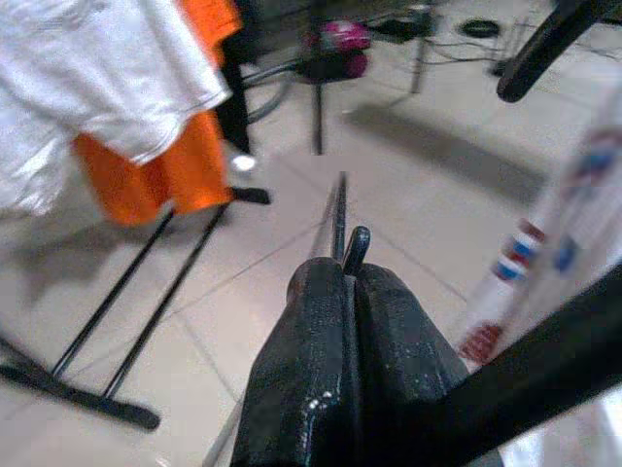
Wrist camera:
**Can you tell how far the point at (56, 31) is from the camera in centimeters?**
Around 56.6 cm.

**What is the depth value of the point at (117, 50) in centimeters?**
Around 60.4 cm.

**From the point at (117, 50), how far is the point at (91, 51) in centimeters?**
Around 3.5 cm.

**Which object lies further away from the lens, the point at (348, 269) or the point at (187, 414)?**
The point at (187, 414).

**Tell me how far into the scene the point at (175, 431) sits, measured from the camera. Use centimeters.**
Around 75.7 cm.

